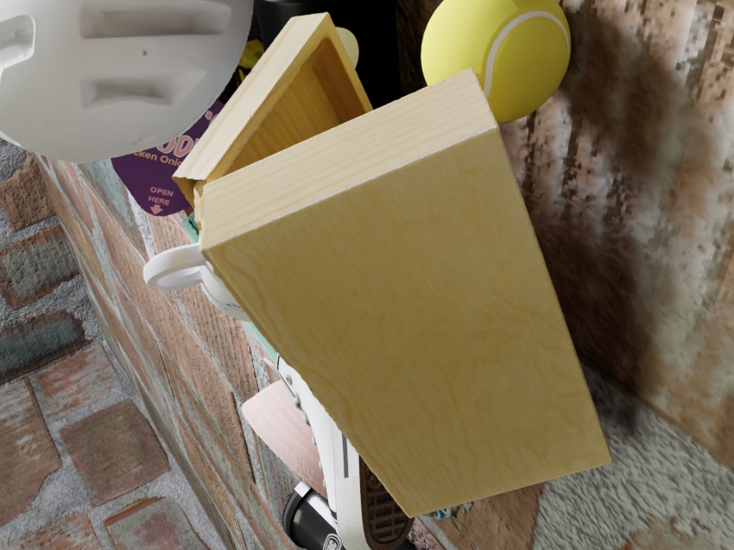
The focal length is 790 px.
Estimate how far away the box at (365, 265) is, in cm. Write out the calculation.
Edges: (295, 17), (461, 504)
True size ≈ 27.3 cm
Apparent size = √((461 − 295)² + (504 − 17)²) = 515 px
Distance from the camera = focal length × true size / apparent size = 790 × 27.3 / 515 = 41.9 cm
